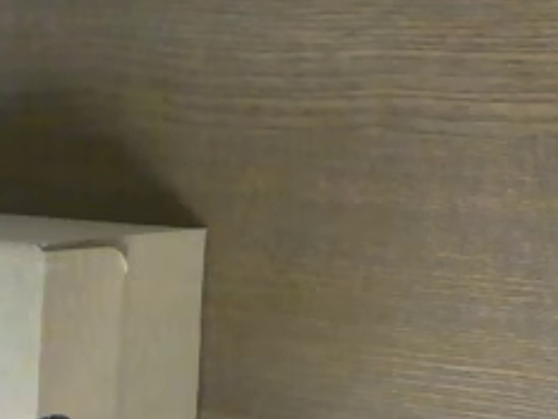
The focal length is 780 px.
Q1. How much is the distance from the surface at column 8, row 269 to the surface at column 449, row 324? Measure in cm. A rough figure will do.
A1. Approximately 17 centimetres.

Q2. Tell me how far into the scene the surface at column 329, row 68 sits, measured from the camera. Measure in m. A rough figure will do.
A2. Approximately 0.35 metres.

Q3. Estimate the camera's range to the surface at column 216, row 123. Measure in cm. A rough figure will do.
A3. Approximately 37 centimetres.

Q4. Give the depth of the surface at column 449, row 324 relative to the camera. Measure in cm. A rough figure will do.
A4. Approximately 32 centimetres.

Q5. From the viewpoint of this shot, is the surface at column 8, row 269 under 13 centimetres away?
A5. No.

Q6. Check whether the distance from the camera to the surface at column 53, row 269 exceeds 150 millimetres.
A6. Yes.

